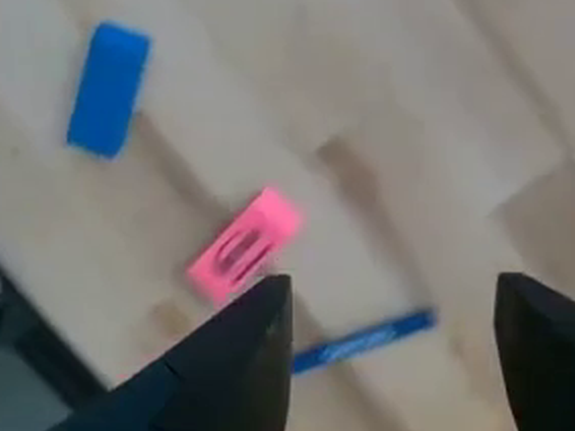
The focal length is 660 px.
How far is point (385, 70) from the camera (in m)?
0.260
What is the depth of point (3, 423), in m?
0.300
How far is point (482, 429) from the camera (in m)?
0.297
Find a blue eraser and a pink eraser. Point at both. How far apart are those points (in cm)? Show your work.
Blue eraser: at (110, 86), depth ≈ 25.9 cm
Pink eraser: at (240, 247), depth ≈ 27.3 cm
Difference in the image plane ≈ 8.1 cm
Depth difference = 27.3 - 25.9 = 1.4 cm
Total distance = √(difference in the image plane² + depth difference²) = √(8.1² + 1.4²) = 8.2 cm
